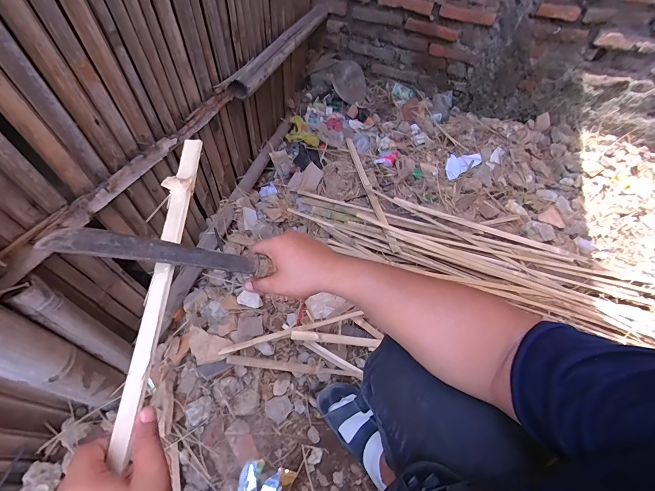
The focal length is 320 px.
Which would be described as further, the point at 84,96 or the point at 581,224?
the point at 581,224

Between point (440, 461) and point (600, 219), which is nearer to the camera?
point (440, 461)

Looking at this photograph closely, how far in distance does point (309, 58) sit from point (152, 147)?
1.002 metres

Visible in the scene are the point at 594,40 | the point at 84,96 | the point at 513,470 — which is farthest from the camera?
the point at 594,40

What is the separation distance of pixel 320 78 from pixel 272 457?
1.344 m

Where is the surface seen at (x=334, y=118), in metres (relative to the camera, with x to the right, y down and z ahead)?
(0.028, -0.512, 1.271)

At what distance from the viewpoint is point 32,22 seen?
41.9 centimetres

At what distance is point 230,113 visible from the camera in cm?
89.1

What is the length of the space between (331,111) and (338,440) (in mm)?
1186

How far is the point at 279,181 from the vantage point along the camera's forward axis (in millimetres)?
1104

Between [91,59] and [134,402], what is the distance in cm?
52.2

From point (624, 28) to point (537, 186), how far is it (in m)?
0.676

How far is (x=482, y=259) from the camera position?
0.908 meters

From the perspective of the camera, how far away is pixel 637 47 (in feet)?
4.028

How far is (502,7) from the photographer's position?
1146 mm

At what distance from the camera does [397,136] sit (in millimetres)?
1253

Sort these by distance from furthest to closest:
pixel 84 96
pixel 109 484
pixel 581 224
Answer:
1. pixel 581 224
2. pixel 84 96
3. pixel 109 484

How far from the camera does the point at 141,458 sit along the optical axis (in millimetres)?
288

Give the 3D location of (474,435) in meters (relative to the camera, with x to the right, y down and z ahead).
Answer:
(0.164, 0.213, 0.353)

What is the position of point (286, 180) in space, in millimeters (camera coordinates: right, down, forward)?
(-142, -226, 1099)

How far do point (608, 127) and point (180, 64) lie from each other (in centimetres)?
165.9

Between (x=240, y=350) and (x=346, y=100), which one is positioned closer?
(x=240, y=350)

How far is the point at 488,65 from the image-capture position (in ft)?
4.162
